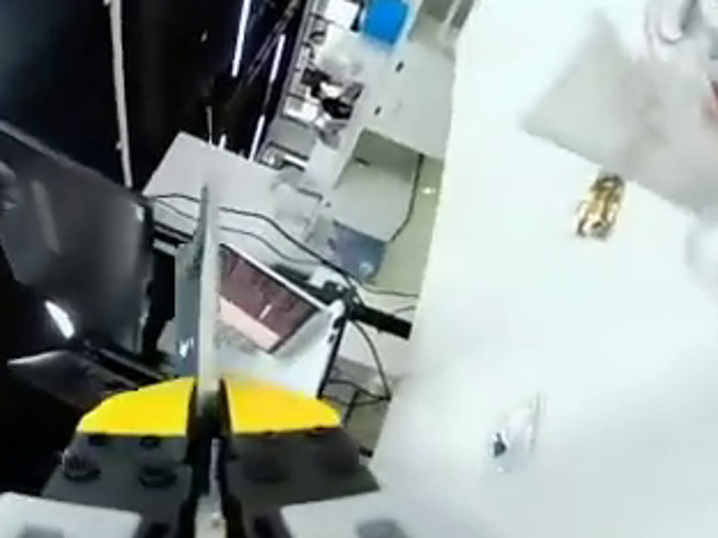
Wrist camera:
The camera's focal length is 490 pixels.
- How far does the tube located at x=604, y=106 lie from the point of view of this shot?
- 15.9 cm.
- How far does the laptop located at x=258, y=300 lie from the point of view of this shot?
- 82.3 cm.
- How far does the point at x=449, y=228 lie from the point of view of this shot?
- 80.7 cm.
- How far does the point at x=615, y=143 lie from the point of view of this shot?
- 16.9 cm.
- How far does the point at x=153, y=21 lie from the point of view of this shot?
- 317.7 cm.
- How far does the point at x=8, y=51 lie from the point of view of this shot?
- 190.2 cm.
